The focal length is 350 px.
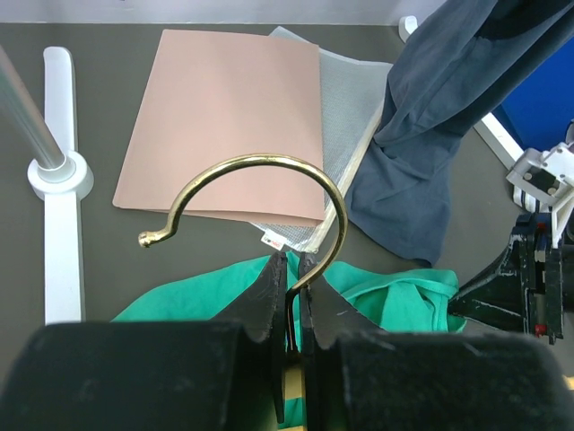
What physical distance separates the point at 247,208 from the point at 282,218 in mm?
43

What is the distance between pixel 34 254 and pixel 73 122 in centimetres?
15.8

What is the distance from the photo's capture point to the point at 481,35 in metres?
0.30

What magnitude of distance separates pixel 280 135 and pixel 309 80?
0.380ft

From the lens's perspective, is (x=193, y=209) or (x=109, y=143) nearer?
(x=193, y=209)

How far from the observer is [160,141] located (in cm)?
43.1

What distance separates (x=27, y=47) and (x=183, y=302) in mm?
415

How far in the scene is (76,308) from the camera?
323 millimetres

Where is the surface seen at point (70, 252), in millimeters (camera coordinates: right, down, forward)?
(-218, 36, 343)

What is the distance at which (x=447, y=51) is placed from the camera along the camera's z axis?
0.30m

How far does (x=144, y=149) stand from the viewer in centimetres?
42.3

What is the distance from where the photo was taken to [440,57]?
1.019 feet

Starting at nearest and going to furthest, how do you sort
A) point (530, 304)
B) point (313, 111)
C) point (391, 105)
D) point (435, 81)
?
point (530, 304) < point (435, 81) < point (391, 105) < point (313, 111)

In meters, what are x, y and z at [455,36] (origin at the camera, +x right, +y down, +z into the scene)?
(0.140, -0.154, 0.296)

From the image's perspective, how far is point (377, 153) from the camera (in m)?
0.45

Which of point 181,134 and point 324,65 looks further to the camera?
point 324,65

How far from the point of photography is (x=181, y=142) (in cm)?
43.3
